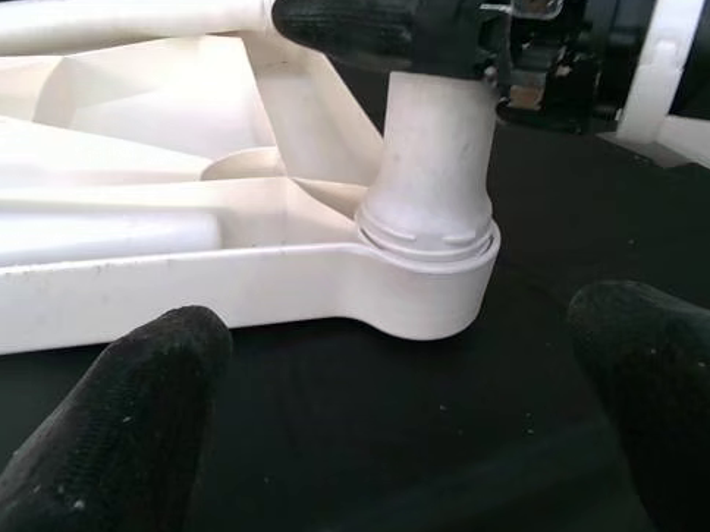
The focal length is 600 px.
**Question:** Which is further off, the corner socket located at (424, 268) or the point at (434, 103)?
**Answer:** The farther one is the corner socket located at (424, 268).

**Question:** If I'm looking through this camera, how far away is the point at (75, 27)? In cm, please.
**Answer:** Roughly 36.1cm.

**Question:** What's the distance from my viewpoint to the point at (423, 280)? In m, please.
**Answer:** 0.219m or so.

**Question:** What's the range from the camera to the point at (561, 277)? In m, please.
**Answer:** Estimated at 0.286m.

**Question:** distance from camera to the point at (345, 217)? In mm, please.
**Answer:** Roughly 232mm.

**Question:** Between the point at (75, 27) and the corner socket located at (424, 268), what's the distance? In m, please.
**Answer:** Estimated: 0.281m.

